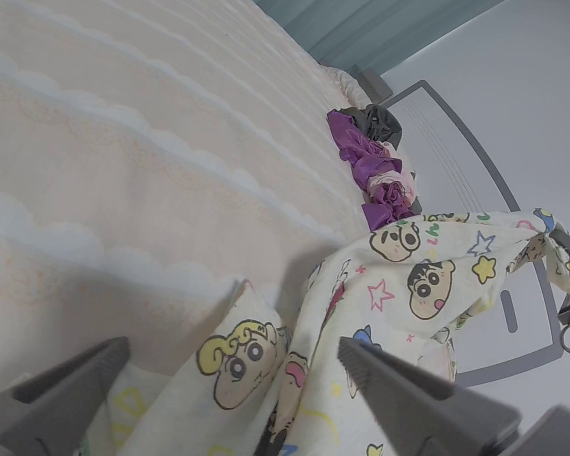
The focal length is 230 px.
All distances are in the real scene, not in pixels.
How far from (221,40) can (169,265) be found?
32.2 cm

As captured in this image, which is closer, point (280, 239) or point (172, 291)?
point (172, 291)

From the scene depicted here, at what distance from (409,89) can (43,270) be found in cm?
169.5

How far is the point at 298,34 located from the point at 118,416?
1.632 meters

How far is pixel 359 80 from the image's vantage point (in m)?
1.431

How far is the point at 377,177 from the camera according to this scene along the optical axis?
0.449 m

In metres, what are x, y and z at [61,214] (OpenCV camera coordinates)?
(-0.083, -0.005, 0.063)

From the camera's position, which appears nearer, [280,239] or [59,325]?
[59,325]

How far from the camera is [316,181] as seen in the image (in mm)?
276

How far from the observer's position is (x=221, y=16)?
320mm

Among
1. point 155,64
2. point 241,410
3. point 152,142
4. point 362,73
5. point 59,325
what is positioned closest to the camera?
point 59,325

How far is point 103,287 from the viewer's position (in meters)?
0.068

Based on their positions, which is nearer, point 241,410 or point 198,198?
point 241,410

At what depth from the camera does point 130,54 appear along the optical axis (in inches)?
4.77

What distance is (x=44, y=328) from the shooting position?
0.046 metres

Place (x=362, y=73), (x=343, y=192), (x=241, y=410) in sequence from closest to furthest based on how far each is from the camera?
(x=241, y=410) → (x=343, y=192) → (x=362, y=73)

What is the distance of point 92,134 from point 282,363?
5.94 inches

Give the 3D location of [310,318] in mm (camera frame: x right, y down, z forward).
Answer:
(15, 48, 121)

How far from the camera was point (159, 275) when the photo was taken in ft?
0.292

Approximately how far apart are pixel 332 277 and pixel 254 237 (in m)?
0.054

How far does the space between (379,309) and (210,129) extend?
0.179 meters

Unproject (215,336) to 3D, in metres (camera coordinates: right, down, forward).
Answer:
(-0.029, 0.048, 0.094)

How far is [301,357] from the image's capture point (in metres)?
0.110
